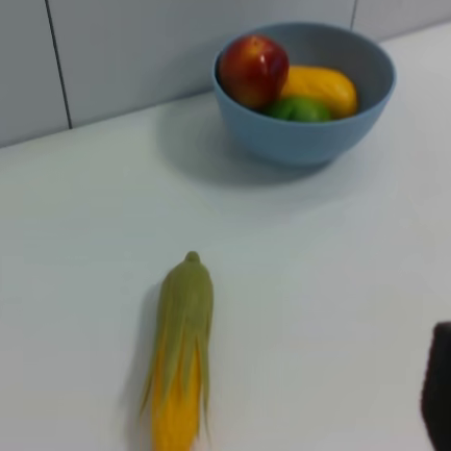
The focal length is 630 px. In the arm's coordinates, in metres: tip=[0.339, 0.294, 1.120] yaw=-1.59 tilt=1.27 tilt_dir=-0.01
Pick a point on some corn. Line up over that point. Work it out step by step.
Corn: pixel (178, 377)
Going straight down, the gripper lands: below the picture
Gap right in the picture: about 0.006 m
Gap up in the picture: about 0.218 m
Picture right, in the arm's axes = (cos(yaw), sin(yaw)) = (cos(-1.59), sin(-1.59)) = (-0.019, -1.000)
Picture up, in the arm's axes = (-sin(yaw), cos(yaw)) = (1.000, -0.019)
Move = gap right * picture right + gap up * picture up = 0.006 * (-0.019, -1.000) + 0.218 * (1.000, -0.019) = (0.218, -0.010) m
Goal = tip + move = (0.339, 0.294) + (0.218, -0.010) = (0.557, 0.284) m
Length of the move = sqrt(0.218^2 + (-0.010)^2) = 0.218 m
Lined up already (within 0.02 m)? 0.218 >= 0.02, so no
